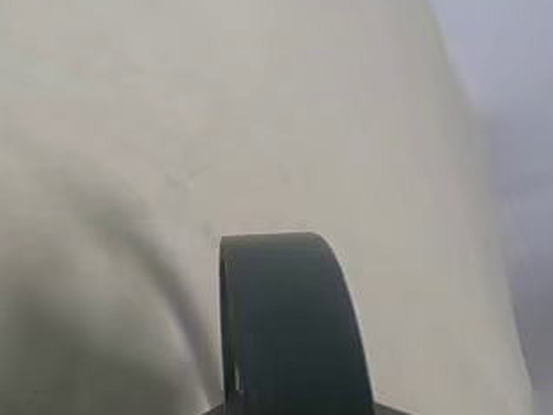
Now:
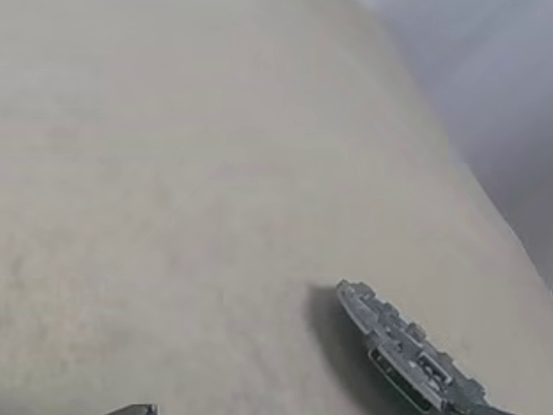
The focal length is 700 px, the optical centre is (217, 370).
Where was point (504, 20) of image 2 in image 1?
out of view
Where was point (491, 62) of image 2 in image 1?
out of view
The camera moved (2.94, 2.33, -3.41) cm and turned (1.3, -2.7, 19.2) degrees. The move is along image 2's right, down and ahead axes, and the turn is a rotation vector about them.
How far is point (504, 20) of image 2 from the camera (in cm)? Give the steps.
Same point in image 1: out of view, so can't triangulate
Estimated depth ≈ 81.6 cm
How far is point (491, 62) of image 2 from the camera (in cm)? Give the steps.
Same point in image 1: out of view, so can't triangulate
Estimated depth ≈ 84.2 cm
